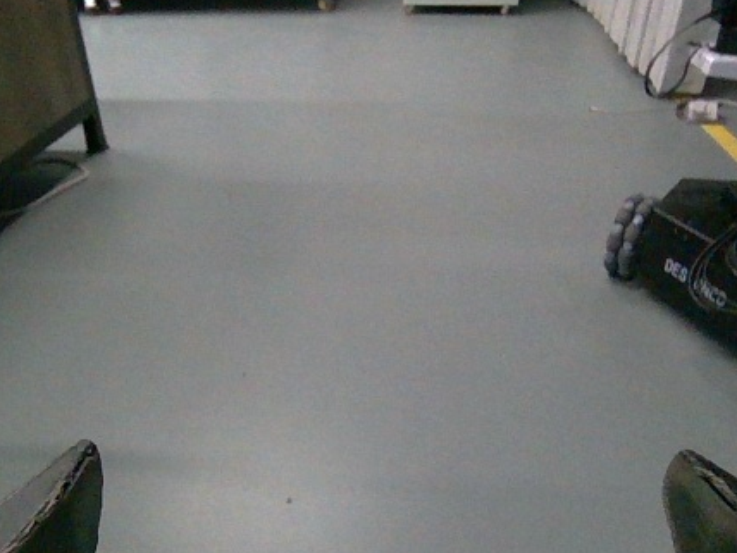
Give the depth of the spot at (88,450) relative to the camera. 9.3 centimeters
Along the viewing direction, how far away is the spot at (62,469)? 8.4 centimeters
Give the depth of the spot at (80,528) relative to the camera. 8.6 centimeters
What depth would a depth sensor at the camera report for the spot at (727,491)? 8.8 centimeters
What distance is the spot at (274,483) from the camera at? 80.1 centimeters
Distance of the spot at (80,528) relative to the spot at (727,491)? 8.4 centimeters
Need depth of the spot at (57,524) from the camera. 7.9 centimeters
